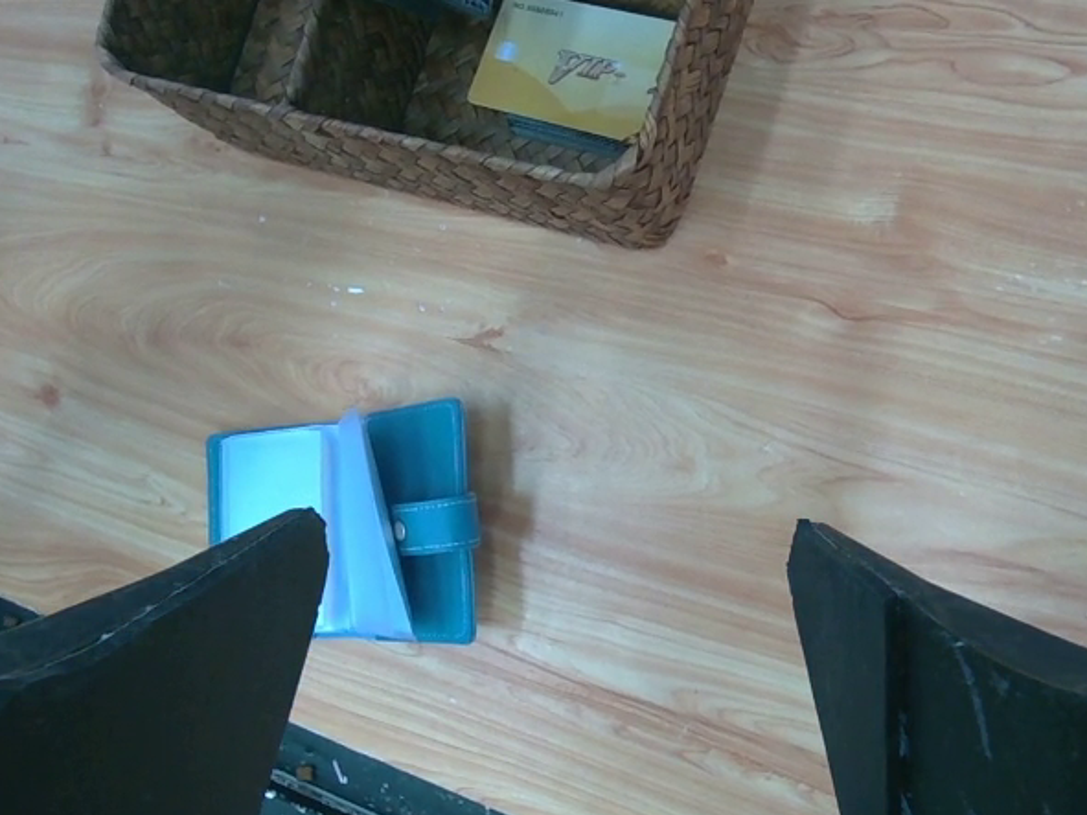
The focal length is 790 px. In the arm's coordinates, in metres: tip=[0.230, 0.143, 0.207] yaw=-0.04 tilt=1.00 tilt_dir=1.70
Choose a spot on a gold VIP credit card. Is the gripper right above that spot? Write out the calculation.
Gold VIP credit card: pixel (572, 54)
Spot straight below the gripper: (691, 524)
Error right in the picture ≈ -0.042 m
Error up in the picture ≈ 0.200 m
Picture right, in the arm's axes = (cos(yaw), sin(yaw)) = (cos(-0.04), sin(-0.04)) = (0.999, -0.040)
Picture up, in the arm's axes = (-sin(yaw), cos(yaw)) = (0.040, 0.999)
Move = error right × picture right + error up × picture up = -0.042 × (0.999, -0.040) + 0.200 × (0.040, 0.999) = (-0.034, 0.201) m
New position = tip + move = (0.230, 0.143) + (-0.034, 0.201) = (0.196, 0.344) m
Distance to move = √((-0.034)² + 0.201²) = 0.204 m
Lined up (within 0.02 m)? 0.204 ≥ 0.02, so no
